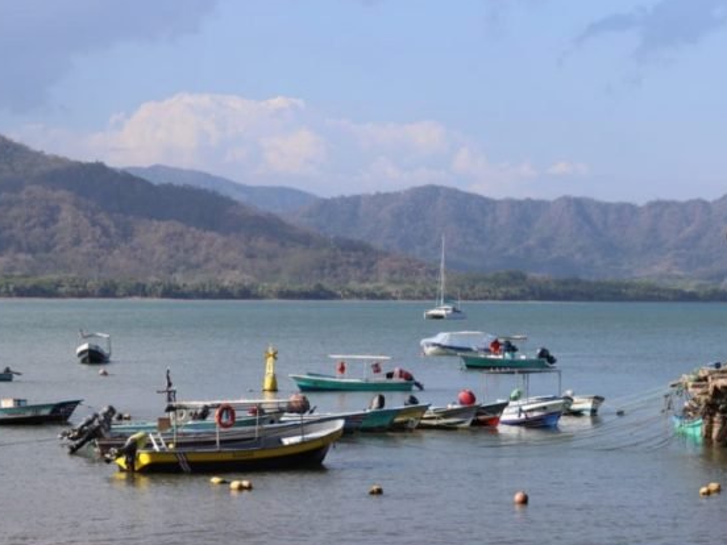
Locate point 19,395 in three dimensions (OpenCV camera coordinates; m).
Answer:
(-17.96, 6.42, 76.86)

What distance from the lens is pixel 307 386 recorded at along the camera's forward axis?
242 ft

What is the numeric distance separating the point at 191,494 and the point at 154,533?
5324 millimetres

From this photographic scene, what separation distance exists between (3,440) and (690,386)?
24154 millimetres

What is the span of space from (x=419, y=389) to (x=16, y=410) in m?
24.4

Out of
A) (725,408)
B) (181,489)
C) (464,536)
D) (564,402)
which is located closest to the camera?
(464,536)

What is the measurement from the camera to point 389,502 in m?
38.6

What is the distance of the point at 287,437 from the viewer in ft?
145

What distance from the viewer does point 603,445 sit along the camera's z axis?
171 feet

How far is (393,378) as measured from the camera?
259 feet

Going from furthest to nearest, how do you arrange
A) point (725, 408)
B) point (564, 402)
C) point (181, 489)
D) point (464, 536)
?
1. point (564, 402)
2. point (725, 408)
3. point (181, 489)
4. point (464, 536)

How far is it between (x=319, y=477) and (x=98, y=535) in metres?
10.0

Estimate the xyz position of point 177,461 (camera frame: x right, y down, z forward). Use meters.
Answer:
(-5.32, 5.40, 42.11)

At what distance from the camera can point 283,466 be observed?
4359 centimetres

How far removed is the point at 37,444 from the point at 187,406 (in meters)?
8.83

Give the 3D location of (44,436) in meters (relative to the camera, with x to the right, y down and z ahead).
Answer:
(-11.66, 5.99, 53.83)

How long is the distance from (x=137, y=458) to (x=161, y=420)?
2.19 m

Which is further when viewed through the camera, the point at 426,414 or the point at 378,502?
the point at 426,414

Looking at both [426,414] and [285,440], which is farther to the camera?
[426,414]

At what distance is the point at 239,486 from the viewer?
130 feet

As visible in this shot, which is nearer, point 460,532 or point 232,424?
point 460,532

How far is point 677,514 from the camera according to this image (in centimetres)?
3718

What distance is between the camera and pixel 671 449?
49.7 metres
